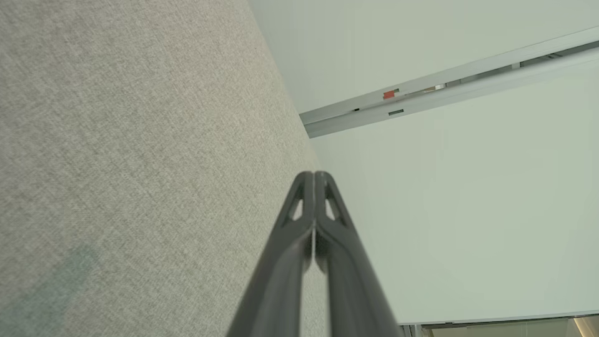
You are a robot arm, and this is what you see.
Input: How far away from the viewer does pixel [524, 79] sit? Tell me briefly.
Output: The scene depth at pixel [524, 79] is 62.1 cm.
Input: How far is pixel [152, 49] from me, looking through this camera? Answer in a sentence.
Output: The estimated depth of pixel [152, 49] from the camera is 19.8 cm.
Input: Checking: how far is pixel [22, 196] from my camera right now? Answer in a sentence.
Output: In this image, the depth of pixel [22, 196] is roughly 12.1 cm.
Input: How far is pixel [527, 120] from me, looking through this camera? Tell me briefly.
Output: The scene depth at pixel [527, 120] is 67.0 cm.
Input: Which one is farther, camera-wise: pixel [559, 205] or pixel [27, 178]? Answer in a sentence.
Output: Ranking pixel [559, 205] and pixel [27, 178] by depth, the farther comes out as pixel [559, 205].
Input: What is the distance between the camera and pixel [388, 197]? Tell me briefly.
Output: The scene depth at pixel [388, 197] is 86.5 cm.
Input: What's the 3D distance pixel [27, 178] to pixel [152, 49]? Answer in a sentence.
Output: The direct distance between pixel [27, 178] and pixel [152, 49] works out to 11.2 cm.
